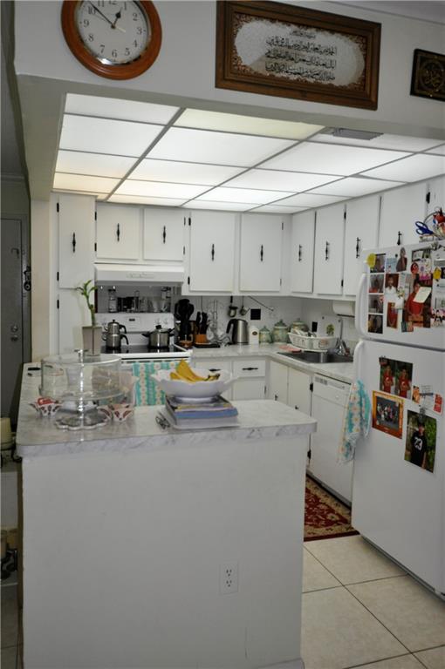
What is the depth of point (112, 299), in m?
4.555
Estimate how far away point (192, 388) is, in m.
1.839
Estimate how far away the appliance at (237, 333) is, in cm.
487.6
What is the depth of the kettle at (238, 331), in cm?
487.6
